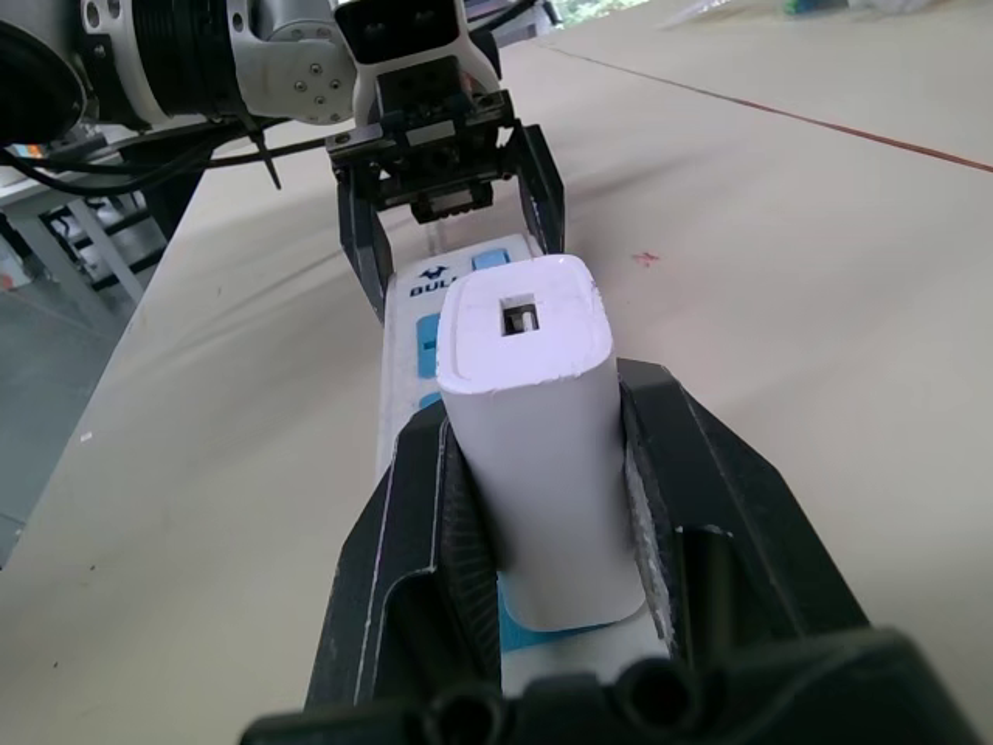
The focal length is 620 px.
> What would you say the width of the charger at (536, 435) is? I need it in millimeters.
19 millimeters
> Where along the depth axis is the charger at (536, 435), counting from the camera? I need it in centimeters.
7.3 centimeters
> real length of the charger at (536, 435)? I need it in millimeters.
55 millimeters
